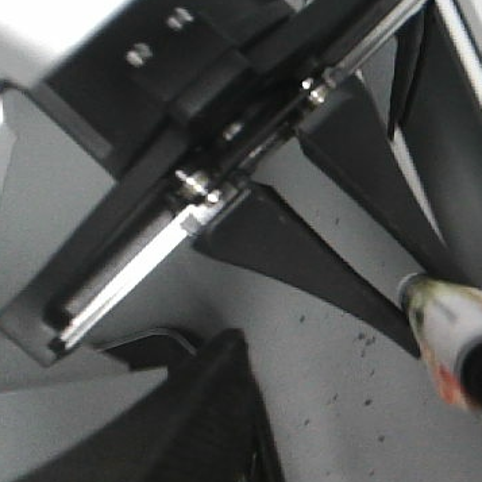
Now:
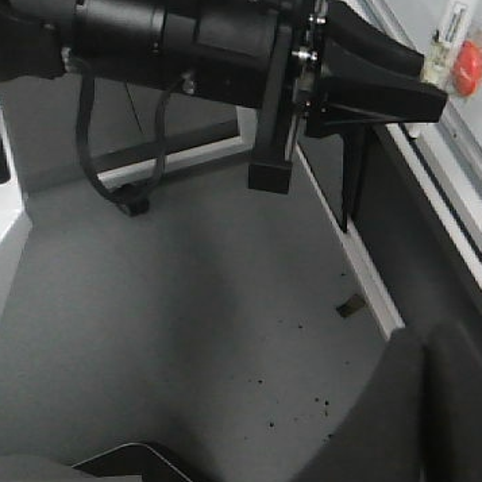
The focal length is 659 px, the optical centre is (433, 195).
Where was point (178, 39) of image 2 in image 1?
moved
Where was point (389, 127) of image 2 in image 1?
[453, 35]
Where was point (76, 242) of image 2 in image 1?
hidden
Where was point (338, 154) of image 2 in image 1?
[389, 56]
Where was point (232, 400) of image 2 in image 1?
[265, 288]
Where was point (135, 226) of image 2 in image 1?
hidden
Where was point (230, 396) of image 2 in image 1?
[262, 284]
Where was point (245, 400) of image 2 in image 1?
[277, 289]
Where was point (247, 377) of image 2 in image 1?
hidden
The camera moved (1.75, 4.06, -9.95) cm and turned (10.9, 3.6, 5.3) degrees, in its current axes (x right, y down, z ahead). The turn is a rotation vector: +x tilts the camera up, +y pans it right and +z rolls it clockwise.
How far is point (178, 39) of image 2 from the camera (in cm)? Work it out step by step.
Same point in image 1: it moved, so can't triangulate
Estimated depth ≈ 30.8 cm
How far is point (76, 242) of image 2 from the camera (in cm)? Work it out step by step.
Same point in image 1: hidden, so can't triangulate
Estimated depth ≈ 127.3 cm
